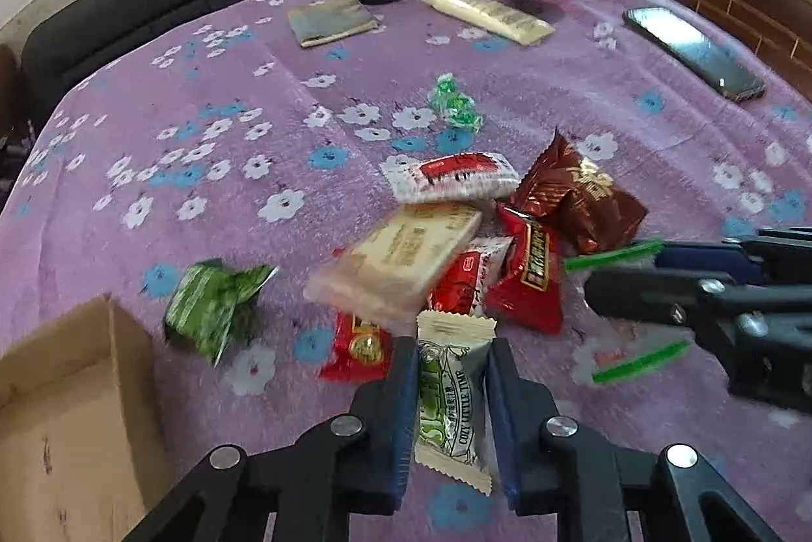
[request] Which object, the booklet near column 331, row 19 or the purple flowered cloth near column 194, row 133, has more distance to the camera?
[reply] The booklet
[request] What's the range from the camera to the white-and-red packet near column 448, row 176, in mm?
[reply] 193 mm
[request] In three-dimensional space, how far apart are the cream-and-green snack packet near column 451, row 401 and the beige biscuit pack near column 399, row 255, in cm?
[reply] 6.7 cm
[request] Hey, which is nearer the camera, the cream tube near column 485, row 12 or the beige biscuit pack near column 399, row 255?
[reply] The beige biscuit pack
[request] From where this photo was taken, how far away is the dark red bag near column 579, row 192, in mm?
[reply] 176 mm
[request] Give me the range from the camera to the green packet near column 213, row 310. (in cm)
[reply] 14.4 cm
